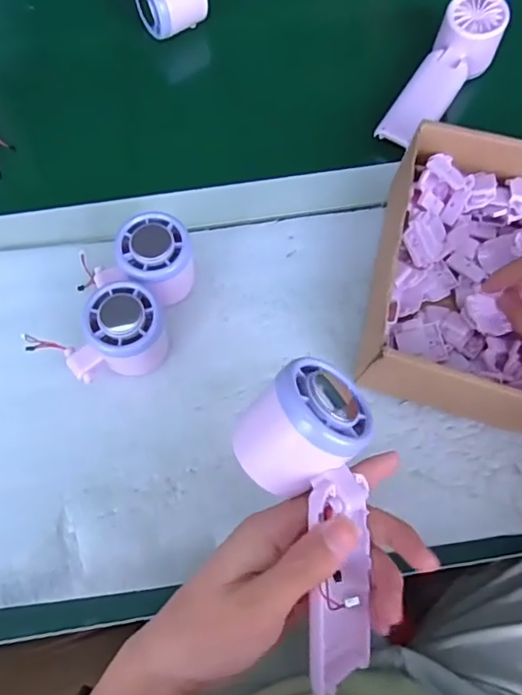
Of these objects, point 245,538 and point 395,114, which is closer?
point 245,538

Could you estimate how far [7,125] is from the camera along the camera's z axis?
838 mm

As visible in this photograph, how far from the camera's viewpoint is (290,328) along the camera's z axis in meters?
0.440

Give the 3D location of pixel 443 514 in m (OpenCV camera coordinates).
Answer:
(0.128, 0.118, 0.392)

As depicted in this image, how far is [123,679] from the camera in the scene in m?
0.278

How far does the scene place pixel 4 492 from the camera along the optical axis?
0.383m

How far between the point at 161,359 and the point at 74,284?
0.322ft

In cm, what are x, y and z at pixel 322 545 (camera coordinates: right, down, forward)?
(2.7, 9.0, 24.9)

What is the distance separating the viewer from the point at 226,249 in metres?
0.461

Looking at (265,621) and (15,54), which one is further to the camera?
(15,54)

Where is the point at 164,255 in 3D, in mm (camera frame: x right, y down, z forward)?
(-71, -67, 399)

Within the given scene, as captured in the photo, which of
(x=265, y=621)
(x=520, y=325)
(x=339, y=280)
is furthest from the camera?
(x=339, y=280)

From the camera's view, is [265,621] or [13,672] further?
[13,672]

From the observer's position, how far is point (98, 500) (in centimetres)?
38.2

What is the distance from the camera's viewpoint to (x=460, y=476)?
39.9 centimetres

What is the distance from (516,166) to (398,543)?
32.3cm

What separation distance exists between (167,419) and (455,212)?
27.6cm

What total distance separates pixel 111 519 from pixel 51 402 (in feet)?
0.322

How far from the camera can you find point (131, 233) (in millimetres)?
401

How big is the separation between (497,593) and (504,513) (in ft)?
0.742

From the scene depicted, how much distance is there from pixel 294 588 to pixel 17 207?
826mm

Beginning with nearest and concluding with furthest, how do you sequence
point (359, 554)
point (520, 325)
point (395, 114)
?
1. point (359, 554)
2. point (520, 325)
3. point (395, 114)

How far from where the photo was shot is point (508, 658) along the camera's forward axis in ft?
1.738
